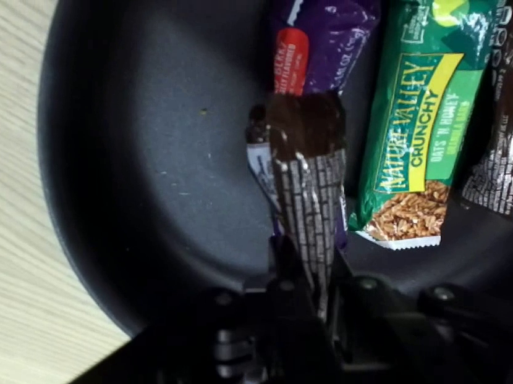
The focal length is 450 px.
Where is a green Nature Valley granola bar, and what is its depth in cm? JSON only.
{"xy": [437, 39], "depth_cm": 18.1}
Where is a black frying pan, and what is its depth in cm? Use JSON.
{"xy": [157, 65], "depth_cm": 20.0}
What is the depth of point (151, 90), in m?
0.21
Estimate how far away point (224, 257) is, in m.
0.26
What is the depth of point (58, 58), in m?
0.14
